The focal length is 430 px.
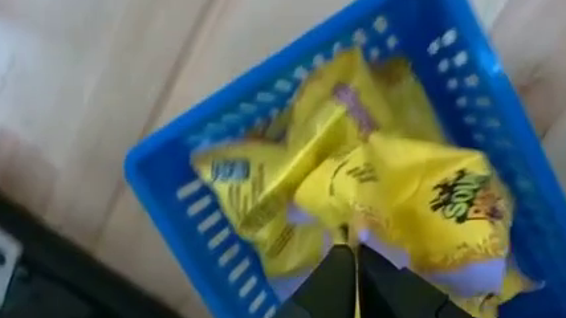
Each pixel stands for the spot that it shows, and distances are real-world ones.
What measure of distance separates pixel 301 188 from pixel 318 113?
2.4cm

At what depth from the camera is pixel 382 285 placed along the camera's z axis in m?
0.079

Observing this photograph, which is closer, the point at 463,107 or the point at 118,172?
the point at 463,107

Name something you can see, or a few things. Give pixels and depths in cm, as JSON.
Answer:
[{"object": "blue basket", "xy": [472, 66], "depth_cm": 11.5}]

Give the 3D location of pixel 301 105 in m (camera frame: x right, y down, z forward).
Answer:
(0.006, -0.017, 0.136)

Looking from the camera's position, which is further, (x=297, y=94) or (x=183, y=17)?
(x=183, y=17)

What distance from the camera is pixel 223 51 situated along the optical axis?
0.185m

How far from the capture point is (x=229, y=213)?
144mm

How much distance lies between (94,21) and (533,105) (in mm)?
186

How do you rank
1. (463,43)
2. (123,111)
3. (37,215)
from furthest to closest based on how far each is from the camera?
(37,215), (123,111), (463,43)

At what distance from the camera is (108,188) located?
0.713 feet

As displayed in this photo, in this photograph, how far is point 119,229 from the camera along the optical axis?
22.1 cm

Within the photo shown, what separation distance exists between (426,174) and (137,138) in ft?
0.464

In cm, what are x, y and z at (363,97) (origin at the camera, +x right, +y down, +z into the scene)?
(2.5, -1.8, 13.0)

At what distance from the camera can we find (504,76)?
0.358ft

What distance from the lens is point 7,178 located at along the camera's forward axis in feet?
0.768

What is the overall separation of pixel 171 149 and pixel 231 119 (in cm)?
2.2

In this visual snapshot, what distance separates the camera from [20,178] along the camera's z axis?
0.231 metres
